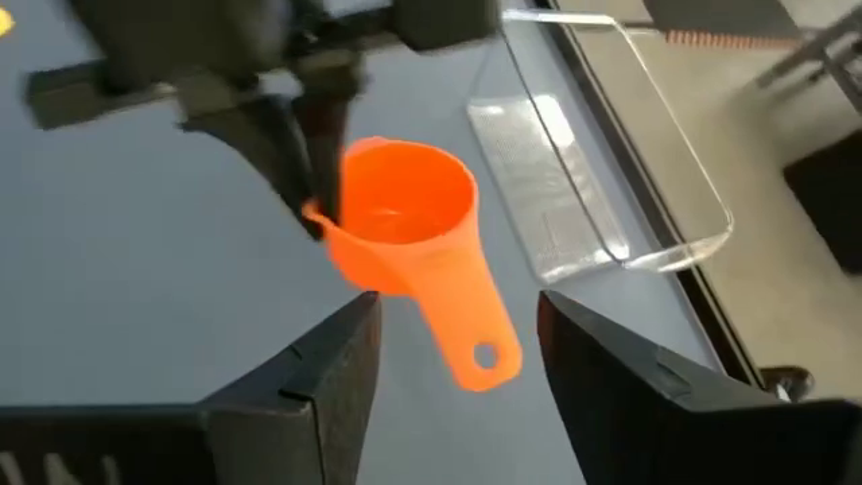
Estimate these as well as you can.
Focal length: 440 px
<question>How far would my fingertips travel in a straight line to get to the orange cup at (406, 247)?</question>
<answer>Something like 70 millimetres.</answer>
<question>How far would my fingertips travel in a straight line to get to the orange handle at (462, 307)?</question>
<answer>Something like 75 millimetres.</answer>
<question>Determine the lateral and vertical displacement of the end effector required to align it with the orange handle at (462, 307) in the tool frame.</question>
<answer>You'd move 2 millimetres to the right and 33 millimetres down.</answer>
